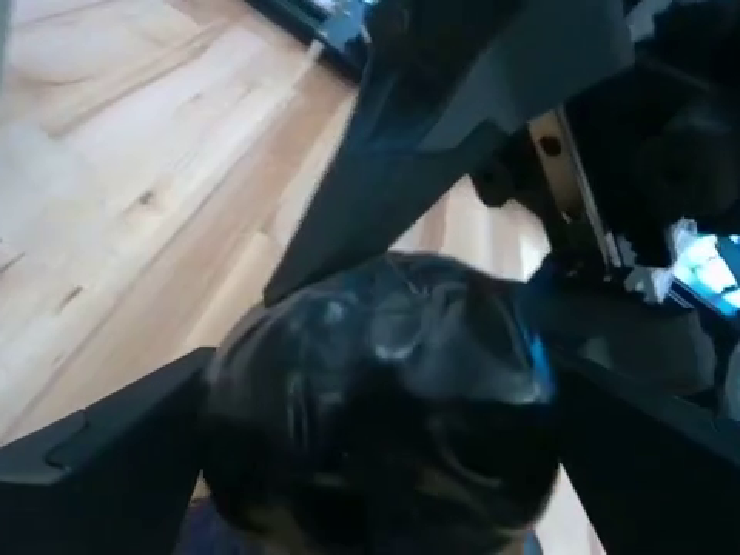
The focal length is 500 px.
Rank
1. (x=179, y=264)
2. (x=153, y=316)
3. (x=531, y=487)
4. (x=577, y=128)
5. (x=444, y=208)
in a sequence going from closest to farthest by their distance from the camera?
(x=531, y=487) → (x=577, y=128) → (x=153, y=316) → (x=179, y=264) → (x=444, y=208)

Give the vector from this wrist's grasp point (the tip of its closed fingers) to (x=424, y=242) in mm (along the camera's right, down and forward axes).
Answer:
(39, -48, 297)

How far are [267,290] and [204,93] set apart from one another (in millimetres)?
314

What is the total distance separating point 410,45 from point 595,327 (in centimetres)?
8.1

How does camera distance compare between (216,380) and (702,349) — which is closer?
(216,380)

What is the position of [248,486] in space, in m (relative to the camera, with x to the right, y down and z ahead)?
(-0.020, 0.035, 0.081)

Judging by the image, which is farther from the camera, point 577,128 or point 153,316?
point 153,316

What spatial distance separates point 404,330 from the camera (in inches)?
3.06

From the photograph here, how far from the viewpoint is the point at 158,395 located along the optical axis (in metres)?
0.077

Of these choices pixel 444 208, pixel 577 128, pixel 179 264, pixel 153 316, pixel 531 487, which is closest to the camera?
pixel 531 487

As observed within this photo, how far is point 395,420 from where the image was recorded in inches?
2.90

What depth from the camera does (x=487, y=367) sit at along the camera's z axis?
7.9cm

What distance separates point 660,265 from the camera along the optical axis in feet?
0.457

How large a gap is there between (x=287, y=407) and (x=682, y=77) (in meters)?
0.106

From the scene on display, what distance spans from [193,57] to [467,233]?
10.79 inches

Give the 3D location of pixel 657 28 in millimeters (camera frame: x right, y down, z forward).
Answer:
(63, -55, 114)

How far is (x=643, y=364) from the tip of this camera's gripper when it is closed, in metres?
0.067

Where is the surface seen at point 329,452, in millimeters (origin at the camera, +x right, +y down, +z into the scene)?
(-6, 27, 76)

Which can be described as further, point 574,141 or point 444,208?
point 444,208

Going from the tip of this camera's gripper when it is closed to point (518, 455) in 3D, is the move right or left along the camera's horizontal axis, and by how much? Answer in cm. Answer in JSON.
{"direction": "right", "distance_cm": 1.9}

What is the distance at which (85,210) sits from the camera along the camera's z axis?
23.8 centimetres

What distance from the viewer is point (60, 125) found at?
26.2cm

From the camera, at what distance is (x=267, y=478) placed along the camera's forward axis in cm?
7.9

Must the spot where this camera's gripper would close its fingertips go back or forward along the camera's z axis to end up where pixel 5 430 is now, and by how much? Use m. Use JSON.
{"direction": "forward", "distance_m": 0.054}

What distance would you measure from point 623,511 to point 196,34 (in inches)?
17.60

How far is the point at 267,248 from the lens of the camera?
11.68 inches

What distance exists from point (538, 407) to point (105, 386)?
0.175 m
